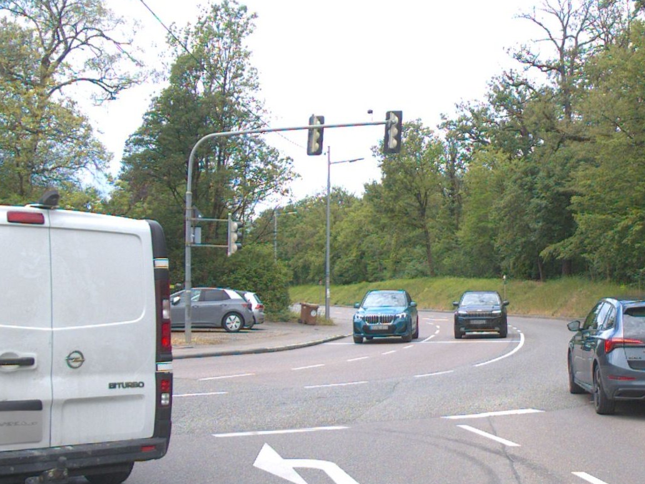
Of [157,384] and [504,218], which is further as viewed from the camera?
[504,218]

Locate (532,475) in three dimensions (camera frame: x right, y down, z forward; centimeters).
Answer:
(169, 180, 799)

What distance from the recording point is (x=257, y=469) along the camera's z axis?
8.34 metres

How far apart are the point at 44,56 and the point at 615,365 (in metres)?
38.8

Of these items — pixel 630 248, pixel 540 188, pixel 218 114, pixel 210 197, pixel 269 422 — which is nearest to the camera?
pixel 269 422

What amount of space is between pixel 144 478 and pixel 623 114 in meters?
41.4

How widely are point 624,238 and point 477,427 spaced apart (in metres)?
33.7

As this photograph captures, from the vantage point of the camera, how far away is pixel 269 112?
4809 centimetres

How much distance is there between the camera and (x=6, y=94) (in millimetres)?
42669

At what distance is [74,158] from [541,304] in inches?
1277

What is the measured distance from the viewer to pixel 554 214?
220ft

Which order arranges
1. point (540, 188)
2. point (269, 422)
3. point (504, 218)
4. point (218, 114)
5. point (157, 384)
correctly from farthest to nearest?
point (504, 218)
point (540, 188)
point (218, 114)
point (269, 422)
point (157, 384)

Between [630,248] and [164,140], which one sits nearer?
[630,248]

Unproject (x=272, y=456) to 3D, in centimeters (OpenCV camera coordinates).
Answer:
(-44, 181, 896)

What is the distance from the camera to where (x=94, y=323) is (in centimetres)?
659

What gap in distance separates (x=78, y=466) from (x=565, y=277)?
2437 inches

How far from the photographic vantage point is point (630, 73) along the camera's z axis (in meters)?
44.3

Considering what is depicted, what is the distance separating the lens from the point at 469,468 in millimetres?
8361

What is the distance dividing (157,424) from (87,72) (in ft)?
132

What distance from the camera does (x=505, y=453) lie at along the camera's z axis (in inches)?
360

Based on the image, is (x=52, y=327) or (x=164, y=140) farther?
(x=164, y=140)

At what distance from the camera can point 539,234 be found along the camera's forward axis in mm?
66908

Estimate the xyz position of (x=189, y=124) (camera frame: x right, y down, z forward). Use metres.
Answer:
(-6.07, -5.13, 47.67)
